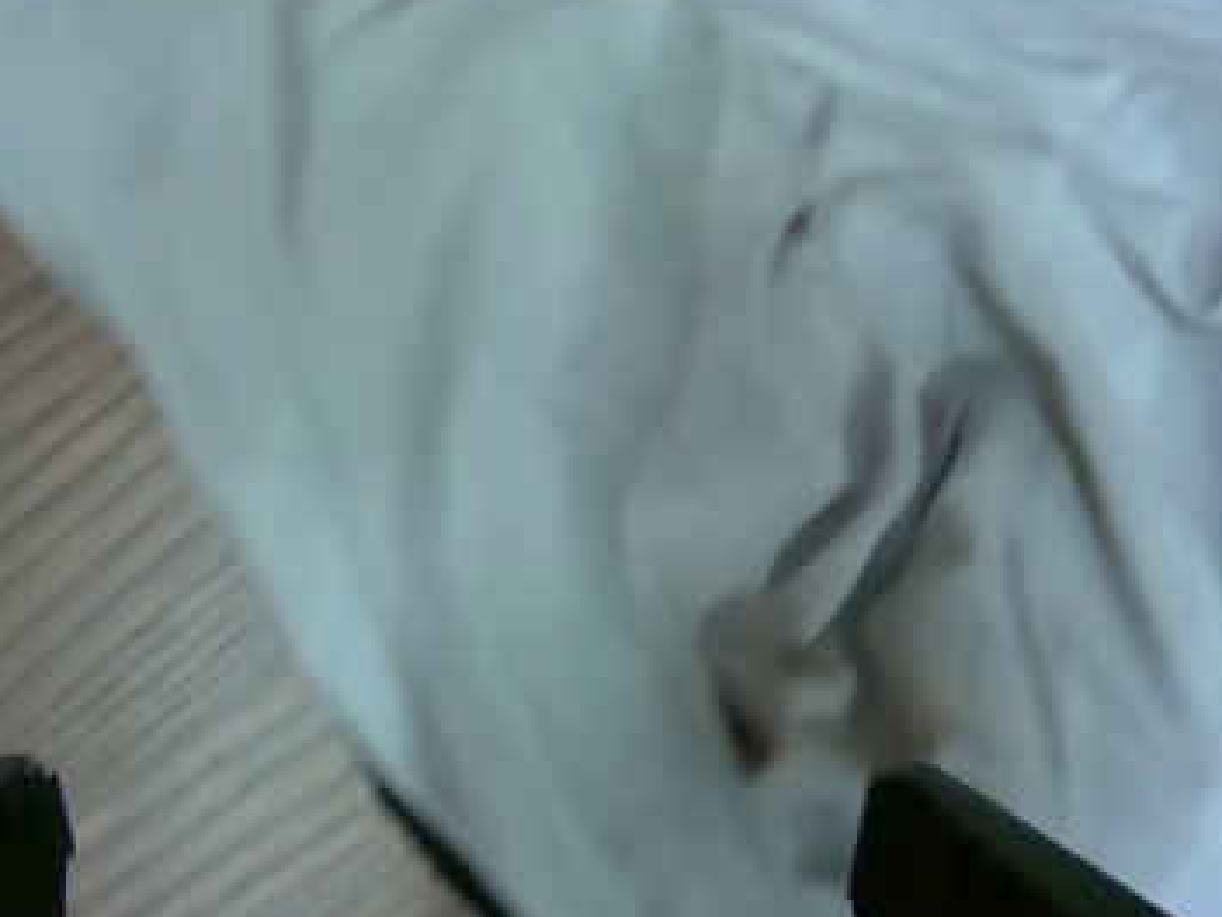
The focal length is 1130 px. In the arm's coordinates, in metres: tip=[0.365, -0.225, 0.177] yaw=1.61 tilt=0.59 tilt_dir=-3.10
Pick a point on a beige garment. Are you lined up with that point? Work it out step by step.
Beige garment: pixel (827, 279)
Spot straight below the gripper: (462, 693)
Error right in the image ~ 0.067 m
Error up in the image ~ 0.077 m
Image right, in the arm's axes = (cos(yaw), sin(yaw)) = (cos(1.61), sin(1.61)) = (-0.039, 0.999)
Image up, in the arm's axes = (-sin(yaw), cos(yaw)) = (-0.999, -0.039)
Move = error right * image right + error up * image up = 0.067 * (-0.039, 0.999) + 0.077 * (-0.999, -0.039) = (-0.080, 0.064) m
New position = tip + move = (0.365, -0.225) + (-0.080, 0.064) = (0.285, -0.161) m
Length of the move = sqrt((-0.080)**2 + 0.064**2) = 0.102 m
Lined up (within 0.02 m)? 0.102 >= 0.02, so no
